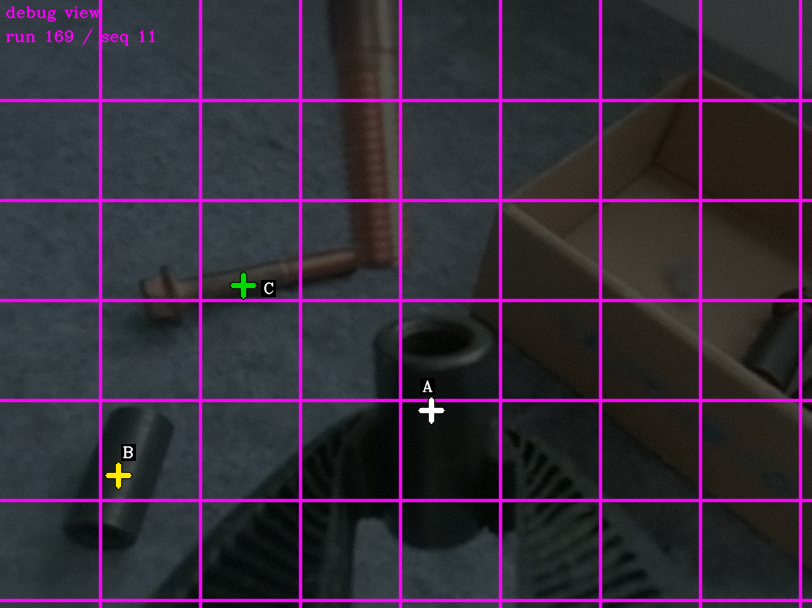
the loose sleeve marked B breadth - 0.018 meters
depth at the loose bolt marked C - 0.237 meters
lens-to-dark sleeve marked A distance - 0.100 meters
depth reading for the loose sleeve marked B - 0.180 meters
